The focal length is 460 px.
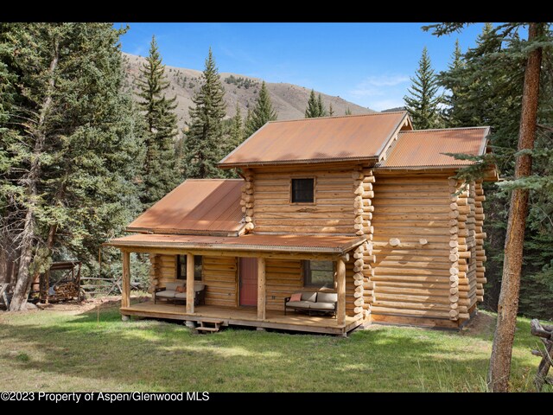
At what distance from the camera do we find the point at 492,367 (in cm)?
855

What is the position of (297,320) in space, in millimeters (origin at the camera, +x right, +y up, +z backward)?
(678, -3609, -14859)

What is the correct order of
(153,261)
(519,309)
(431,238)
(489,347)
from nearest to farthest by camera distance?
(489,347)
(431,238)
(153,261)
(519,309)

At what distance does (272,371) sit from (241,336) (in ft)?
12.5

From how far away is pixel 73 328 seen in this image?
52.2ft

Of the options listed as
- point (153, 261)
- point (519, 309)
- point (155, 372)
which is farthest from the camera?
point (519, 309)

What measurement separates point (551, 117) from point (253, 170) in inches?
401

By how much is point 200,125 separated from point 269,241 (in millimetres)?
26885

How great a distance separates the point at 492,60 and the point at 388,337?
8.50m

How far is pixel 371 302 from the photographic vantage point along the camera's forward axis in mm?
16062

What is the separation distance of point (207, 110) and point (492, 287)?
26.0 metres

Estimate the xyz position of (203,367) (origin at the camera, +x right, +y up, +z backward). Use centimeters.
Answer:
(-171, -374, -1089)

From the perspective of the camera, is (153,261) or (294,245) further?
(153,261)

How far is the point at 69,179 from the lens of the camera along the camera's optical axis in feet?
64.3

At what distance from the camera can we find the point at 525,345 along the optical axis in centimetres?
1318

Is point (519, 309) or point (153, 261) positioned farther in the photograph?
point (519, 309)

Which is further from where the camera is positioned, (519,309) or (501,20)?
(519,309)

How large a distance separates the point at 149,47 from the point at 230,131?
43.2ft

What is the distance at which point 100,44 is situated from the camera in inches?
817

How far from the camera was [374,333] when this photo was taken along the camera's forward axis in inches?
574

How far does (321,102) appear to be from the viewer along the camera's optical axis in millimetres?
66062

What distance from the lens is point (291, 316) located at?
608 inches

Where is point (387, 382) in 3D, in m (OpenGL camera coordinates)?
(2.30, -3.63, -9.62)
